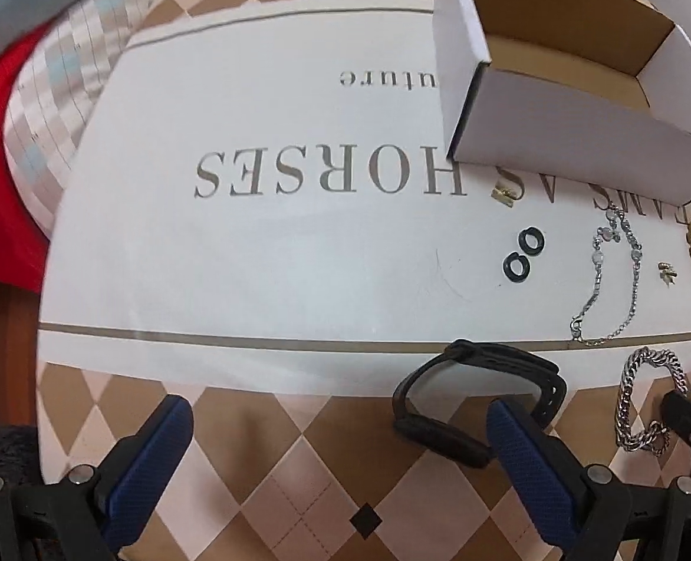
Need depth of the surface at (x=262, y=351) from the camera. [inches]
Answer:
About 6.3 in.
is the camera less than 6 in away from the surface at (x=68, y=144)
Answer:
no
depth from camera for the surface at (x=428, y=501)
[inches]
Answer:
It's about 5.6 in away.
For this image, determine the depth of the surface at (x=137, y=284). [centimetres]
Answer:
Roughly 17.1 cm.
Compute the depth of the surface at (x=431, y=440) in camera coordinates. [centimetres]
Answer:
14.4 cm from the camera.
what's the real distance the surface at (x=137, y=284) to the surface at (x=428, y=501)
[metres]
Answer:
My estimate is 0.183 m.
